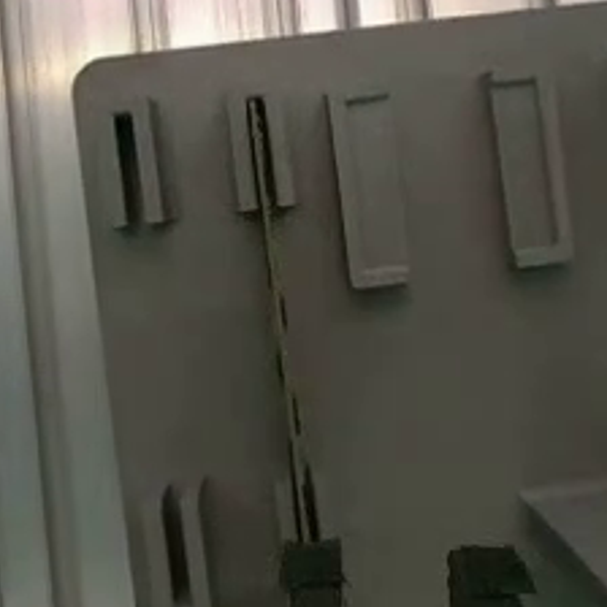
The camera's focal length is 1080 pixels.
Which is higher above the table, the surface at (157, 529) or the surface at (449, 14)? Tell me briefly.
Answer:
Of the surface at (157, 529) and the surface at (449, 14), the surface at (157, 529) is higher.
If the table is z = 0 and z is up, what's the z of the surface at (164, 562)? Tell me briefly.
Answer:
The surface at (164, 562) is 0.028 meters above the table.
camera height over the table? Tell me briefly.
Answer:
The lens's height over the table is 0.322 meters.
